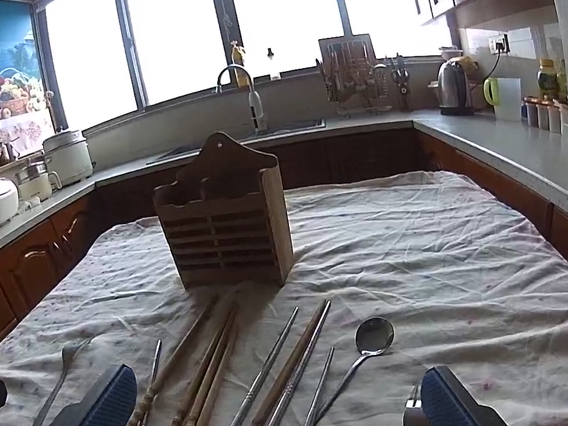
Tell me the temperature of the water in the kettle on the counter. I can't tell the water's temperature from a photo.
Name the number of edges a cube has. 12 edges
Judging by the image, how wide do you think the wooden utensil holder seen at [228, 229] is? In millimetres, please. 158
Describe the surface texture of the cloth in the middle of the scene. The cloth is wrinkled, with many creases and folds across it.
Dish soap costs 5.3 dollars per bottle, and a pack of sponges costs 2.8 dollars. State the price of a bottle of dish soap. A bottle of dish soap costs 5.3 dollars.
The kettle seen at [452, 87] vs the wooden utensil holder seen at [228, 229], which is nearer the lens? wooden utensil holder
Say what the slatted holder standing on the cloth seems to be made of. It seems to be made of wood.
